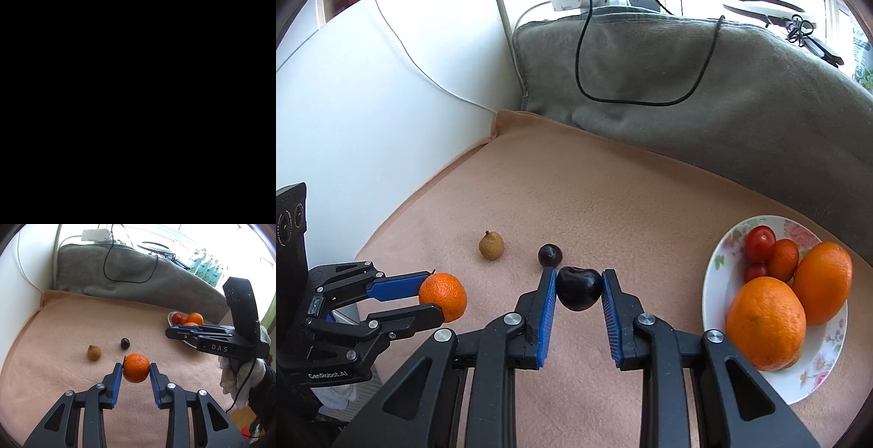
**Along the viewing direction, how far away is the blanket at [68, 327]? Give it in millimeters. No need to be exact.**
The camera is 223 millimetres from the blanket at [68, 327].

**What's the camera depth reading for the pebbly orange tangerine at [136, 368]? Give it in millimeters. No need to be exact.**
Somewhere near 111 millimetres.

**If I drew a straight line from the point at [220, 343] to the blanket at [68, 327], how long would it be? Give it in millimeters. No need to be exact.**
Looks like 294 millimetres.

